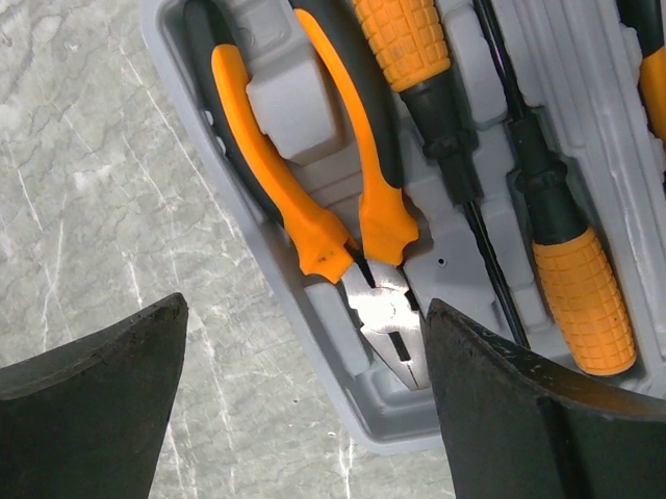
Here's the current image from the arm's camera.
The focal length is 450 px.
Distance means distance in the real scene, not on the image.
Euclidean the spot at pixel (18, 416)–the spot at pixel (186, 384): 183 mm.
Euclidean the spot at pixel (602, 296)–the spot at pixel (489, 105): 72 mm.
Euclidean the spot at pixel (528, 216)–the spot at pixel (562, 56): 50 mm.
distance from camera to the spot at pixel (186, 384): 238 mm.
